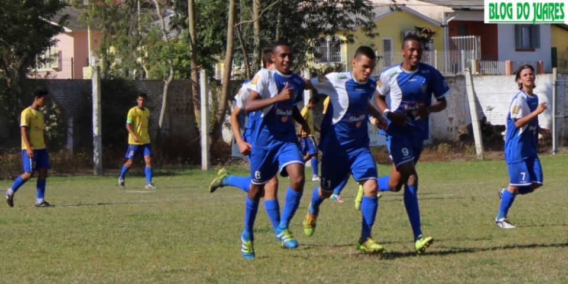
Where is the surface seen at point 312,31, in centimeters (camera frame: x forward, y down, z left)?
(3334, -391, -101)

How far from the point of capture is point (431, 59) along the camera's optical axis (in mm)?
42219

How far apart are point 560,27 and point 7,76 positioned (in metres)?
37.0

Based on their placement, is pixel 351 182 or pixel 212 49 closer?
pixel 351 182

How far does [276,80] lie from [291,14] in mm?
24152

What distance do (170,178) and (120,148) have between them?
4453 millimetres

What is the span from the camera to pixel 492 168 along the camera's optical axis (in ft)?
81.1

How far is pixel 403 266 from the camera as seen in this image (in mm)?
8266

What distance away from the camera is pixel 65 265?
873cm

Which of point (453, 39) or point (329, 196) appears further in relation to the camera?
point (453, 39)

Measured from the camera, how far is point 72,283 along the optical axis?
7.68 meters

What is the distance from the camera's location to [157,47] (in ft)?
96.1

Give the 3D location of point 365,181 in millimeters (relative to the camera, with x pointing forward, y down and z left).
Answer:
(8969, 373, -777)

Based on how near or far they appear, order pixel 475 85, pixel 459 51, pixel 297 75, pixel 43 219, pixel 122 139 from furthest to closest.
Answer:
pixel 459 51 > pixel 475 85 > pixel 122 139 > pixel 43 219 > pixel 297 75

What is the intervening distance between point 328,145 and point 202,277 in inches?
80.8

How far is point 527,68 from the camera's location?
11148 millimetres

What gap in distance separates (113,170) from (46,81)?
3.12 meters

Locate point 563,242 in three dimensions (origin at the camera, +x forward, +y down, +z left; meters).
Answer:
(9.75, 1.03, -2.88)

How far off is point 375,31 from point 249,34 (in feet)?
42.5

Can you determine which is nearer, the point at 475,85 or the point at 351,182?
the point at 351,182

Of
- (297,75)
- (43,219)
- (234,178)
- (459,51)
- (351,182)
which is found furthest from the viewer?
(459,51)

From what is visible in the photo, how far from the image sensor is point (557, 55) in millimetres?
54188

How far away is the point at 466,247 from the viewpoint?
31.1ft
